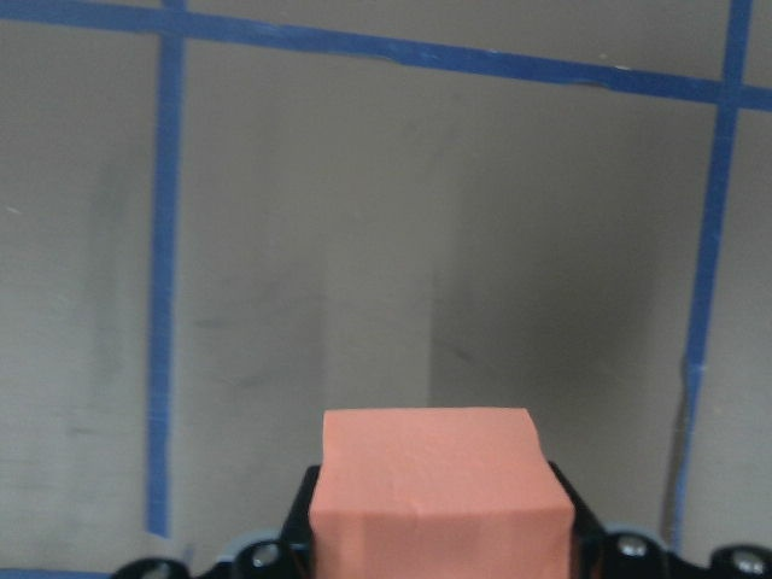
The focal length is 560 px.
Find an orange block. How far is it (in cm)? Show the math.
Location: (430, 493)
Edge pixels: (315, 493), (565, 493)
Size in the image = 565 − 315 = 250 px
True size ≈ 5.7 cm
Depth = focal length × true size / size in the image = 560 × 5.7 / 250 = 12.8 cm
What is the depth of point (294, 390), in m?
0.24
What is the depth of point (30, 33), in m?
0.22
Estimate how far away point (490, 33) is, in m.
0.23
